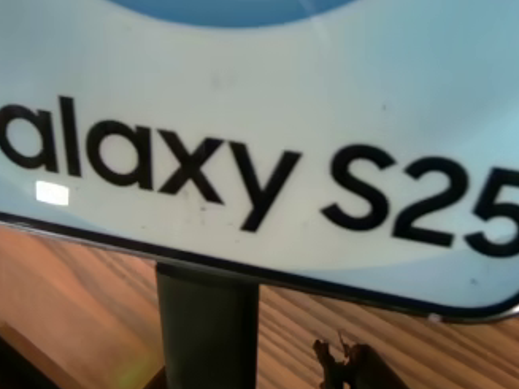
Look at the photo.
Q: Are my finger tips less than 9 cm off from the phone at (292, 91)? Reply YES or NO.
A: YES
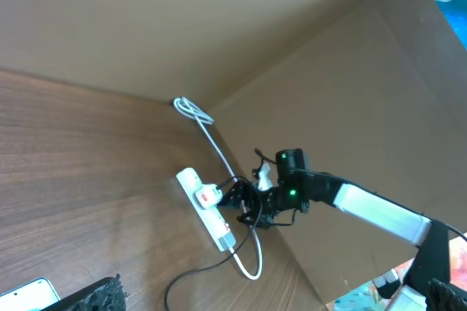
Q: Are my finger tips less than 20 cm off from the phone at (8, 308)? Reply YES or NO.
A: NO
